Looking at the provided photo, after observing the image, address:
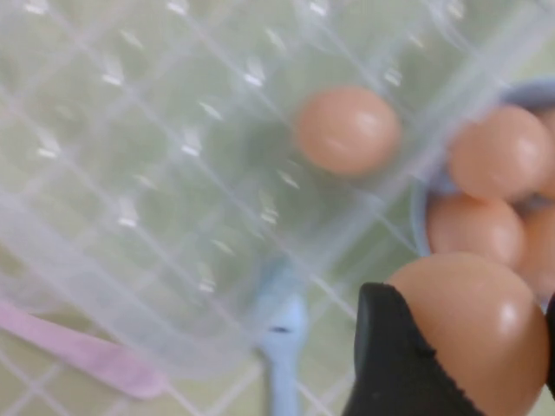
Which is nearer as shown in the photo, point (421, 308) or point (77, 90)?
point (421, 308)

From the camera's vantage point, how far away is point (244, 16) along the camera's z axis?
28.8 centimetres

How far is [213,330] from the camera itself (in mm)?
290

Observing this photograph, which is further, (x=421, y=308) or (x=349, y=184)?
(x=349, y=184)

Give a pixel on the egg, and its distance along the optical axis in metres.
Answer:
[473, 333], 0.106 metres

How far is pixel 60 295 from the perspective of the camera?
28.9cm

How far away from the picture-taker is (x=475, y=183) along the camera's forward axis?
9.34 inches

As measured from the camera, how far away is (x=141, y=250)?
289 mm

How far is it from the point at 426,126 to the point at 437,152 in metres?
0.041

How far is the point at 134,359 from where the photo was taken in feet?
0.930

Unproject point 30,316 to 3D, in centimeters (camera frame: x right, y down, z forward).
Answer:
(-13.5, 5.6, 28.9)

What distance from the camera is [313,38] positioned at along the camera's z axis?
28.8cm

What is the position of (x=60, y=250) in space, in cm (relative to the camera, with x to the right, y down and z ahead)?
(-12.0, 2.0, 29.0)

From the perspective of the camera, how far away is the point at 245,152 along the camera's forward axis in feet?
0.944

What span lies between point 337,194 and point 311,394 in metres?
0.110

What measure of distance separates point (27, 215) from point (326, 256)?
0.541 feet

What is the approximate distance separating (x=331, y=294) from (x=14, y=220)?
17.8 cm
